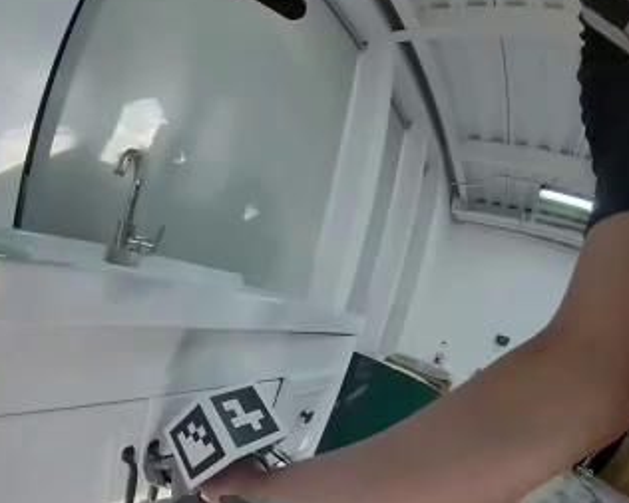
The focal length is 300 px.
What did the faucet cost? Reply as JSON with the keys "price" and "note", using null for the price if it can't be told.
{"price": null, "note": "The photo does not show what the faucet cost."}
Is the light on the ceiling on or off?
The ceiling light is on.
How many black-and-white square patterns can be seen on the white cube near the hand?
Two black-and-white square patterns can be seen on the cube.
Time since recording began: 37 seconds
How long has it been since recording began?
It has been 37 seconds since recording began.
The white cabinet seen at <0, 462> — depth? Report lengths in cm. Digits only.
11.5
How far away does the faucet seen at <132, 211> sit from the point where this was shot? Report lengths in cm. Digits only.
62.4
